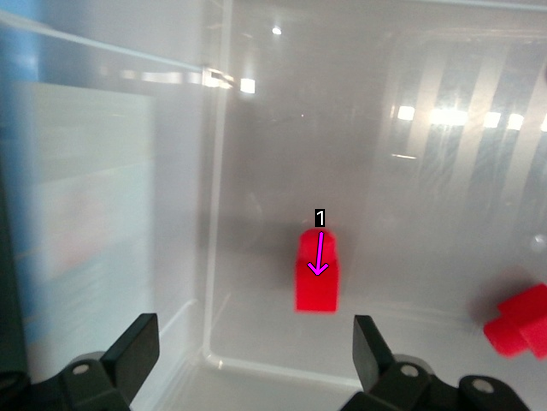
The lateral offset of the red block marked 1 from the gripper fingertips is 4 cm to the right.
